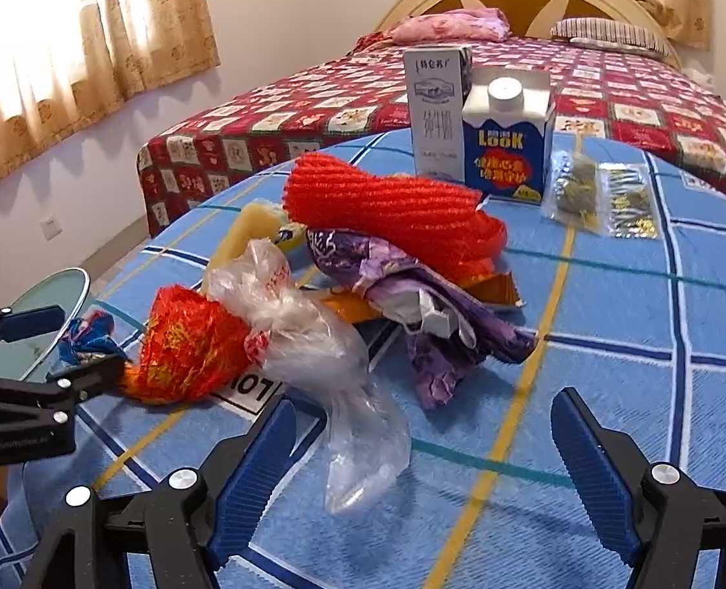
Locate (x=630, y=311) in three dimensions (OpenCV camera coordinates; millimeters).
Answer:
(153, 10, 193)

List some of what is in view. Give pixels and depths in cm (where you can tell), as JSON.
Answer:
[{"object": "purple wrapper", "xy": [425, 309], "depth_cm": 15.5}, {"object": "red patchwork cover", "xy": [652, 108], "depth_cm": 51.1}, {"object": "red foil wrapper", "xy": [185, 348], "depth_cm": 19.8}, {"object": "red net", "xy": [386, 205]}, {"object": "clear plastic bag", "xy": [354, 438]}]

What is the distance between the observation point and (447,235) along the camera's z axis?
0.192 metres

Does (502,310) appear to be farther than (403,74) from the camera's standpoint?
No

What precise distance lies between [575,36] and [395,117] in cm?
172.4

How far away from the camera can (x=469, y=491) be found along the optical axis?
0.141m

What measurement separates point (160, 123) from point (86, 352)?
2.081m

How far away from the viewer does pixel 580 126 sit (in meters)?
0.479

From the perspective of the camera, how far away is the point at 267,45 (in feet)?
7.410

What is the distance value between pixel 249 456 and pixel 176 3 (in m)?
2.362

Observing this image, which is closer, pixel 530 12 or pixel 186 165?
pixel 186 165

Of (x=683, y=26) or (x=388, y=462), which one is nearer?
(x=388, y=462)

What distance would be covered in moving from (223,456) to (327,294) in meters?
0.166

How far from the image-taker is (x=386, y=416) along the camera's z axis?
159mm

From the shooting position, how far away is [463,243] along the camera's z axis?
0.195 metres

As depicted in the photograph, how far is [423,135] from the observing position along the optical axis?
35.6 cm

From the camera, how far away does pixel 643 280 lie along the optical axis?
0.209 meters

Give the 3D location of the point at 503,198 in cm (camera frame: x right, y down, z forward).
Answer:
(12.0, -8.4, 32.5)
